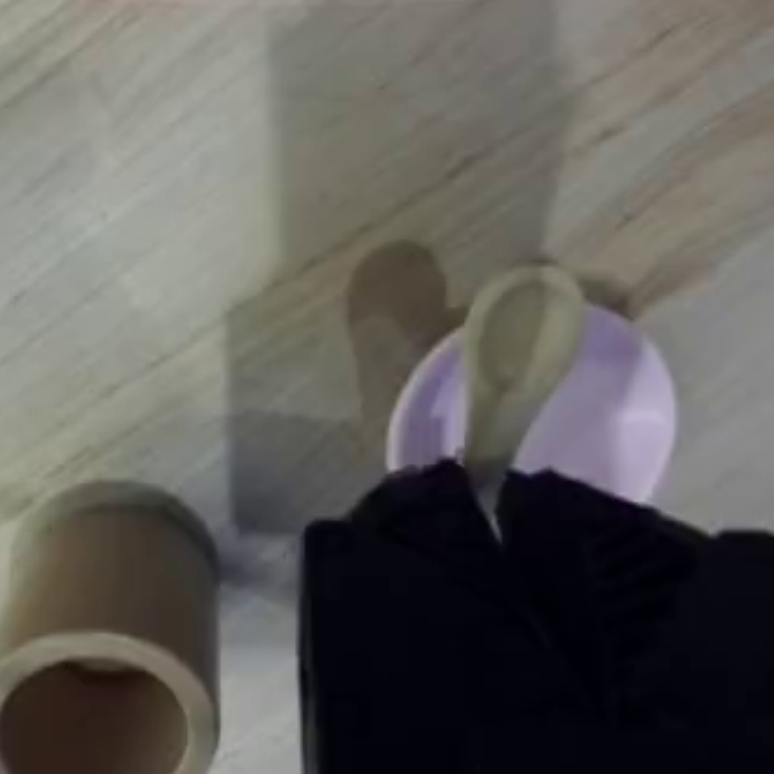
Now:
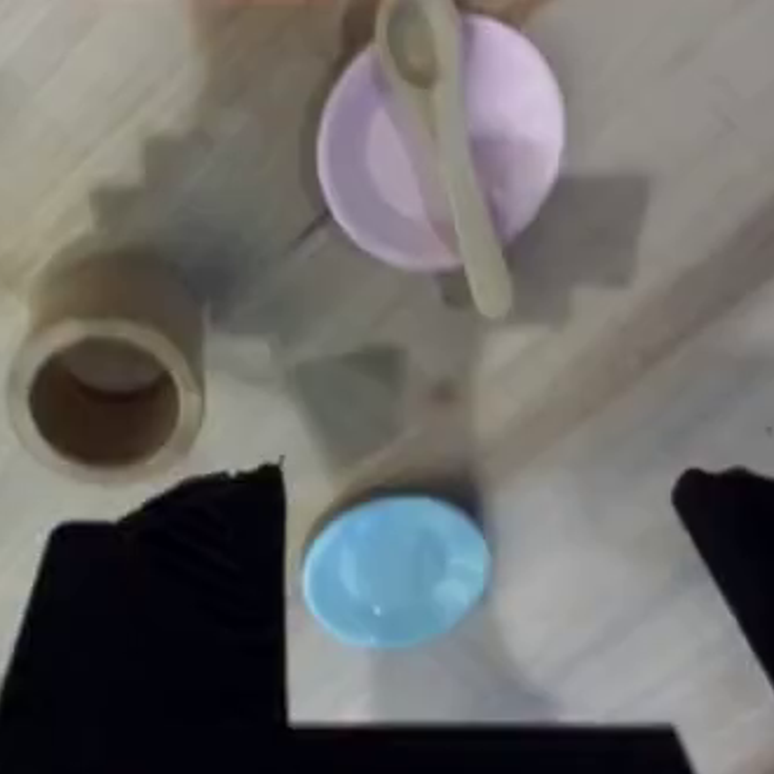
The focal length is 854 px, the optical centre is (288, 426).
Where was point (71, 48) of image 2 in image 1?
[118, 277]
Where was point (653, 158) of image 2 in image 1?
[760, 472]
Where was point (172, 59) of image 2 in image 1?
[235, 305]
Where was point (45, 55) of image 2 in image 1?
[85, 281]
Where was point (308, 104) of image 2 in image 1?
[384, 371]
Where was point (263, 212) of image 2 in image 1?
[312, 480]
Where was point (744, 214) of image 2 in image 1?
out of view
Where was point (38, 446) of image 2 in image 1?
out of view
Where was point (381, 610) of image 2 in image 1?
out of view
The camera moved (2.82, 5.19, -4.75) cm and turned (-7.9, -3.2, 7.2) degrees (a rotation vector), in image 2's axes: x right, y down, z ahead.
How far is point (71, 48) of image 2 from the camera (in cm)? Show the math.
Same point in image 1: (118, 277)
Lens distortion: small
With the camera's turn undone = (118, 277) rotated by (7.9, 3.2, -7.2) degrees = (137, 175)
Parallax in y = 175 - 48 = 127 px
Pixels from centre = 175 - 426 = -251 px
Depth = (focal length × move down - pixels from centre × move ahead) / parallax = (854 × 5.19 - (-251) × (-4.75)) / 127 = (4432.26 - 1192.25) / 127 = 3240.01 / 127 = 25.5 cm
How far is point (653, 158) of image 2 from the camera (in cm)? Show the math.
Same point in image 1: (760, 472)
Lens distortion: small
With the camera's turn undone = (760, 472) rotated by (7.9, 3.2, -7.2) degrees = (822, 289)
Parallax in x = 822 - 653 = 169 px
Pixels from centre = 822 - 288 = 534 px
Depth = (focal length × move right - pixels from centre × move ahead) / parallax = (854 × 2.82 - 534 × (-4.75)) / 169 = (2408.28 - (-2536.5)) / 169 = 4944.78 / 169 = 29.3 cm
